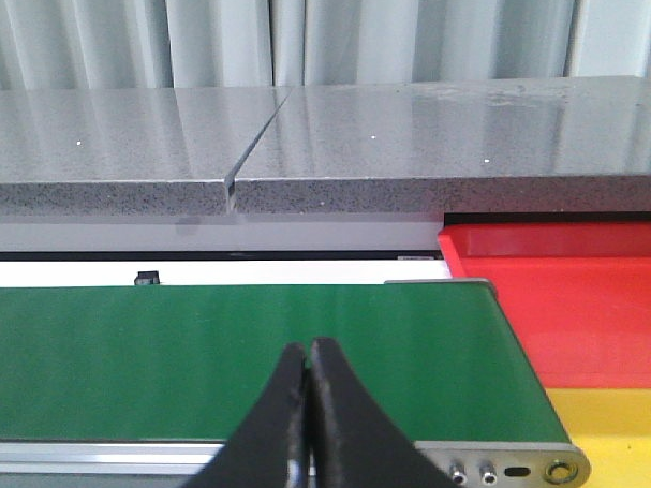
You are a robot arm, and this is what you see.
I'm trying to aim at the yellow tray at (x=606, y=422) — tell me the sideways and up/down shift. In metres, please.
Right: 0.184 m, then down: 0.153 m.
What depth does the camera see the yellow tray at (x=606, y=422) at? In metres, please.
About 0.332 m.
